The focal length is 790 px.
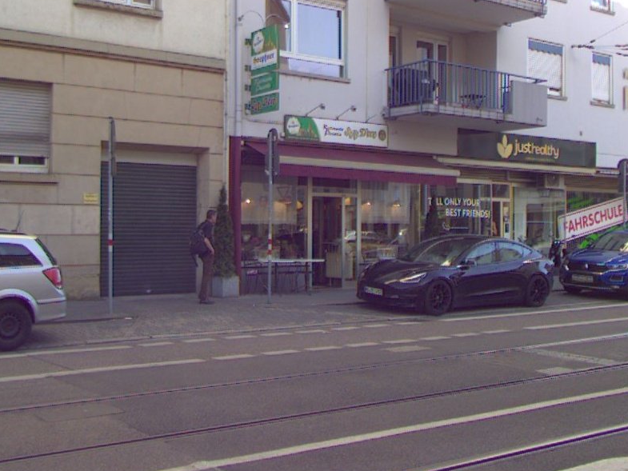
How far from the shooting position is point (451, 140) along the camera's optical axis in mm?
20753

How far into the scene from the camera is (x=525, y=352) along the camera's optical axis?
30.3 ft

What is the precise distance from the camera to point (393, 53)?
69.3ft

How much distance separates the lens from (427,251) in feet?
53.1

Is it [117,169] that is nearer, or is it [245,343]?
[245,343]

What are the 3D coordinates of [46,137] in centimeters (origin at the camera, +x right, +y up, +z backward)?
(-498, 176, -1428)

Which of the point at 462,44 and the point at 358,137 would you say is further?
the point at 462,44

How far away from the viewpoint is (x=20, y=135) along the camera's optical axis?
1408cm

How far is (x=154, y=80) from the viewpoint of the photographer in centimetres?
1549

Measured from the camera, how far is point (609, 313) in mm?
13943

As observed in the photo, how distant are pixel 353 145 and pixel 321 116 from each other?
4.14ft

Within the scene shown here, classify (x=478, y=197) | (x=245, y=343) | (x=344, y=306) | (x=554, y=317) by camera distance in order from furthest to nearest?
(x=478, y=197) > (x=344, y=306) > (x=554, y=317) > (x=245, y=343)

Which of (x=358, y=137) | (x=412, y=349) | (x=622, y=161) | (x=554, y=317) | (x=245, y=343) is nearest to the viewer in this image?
(x=412, y=349)

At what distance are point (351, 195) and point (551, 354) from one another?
424 inches

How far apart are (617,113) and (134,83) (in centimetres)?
1641

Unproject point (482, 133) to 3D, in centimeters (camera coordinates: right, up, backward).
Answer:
(451, 265, -2156)

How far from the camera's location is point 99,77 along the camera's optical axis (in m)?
14.8

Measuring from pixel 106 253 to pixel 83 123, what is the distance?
285 centimetres

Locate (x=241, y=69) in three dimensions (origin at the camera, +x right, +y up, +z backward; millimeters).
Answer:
(-1577, 3421, -16746)

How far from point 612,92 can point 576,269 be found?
29.0ft

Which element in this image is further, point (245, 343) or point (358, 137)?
point (358, 137)

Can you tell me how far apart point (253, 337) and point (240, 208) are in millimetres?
7401

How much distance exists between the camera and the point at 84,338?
1061 centimetres
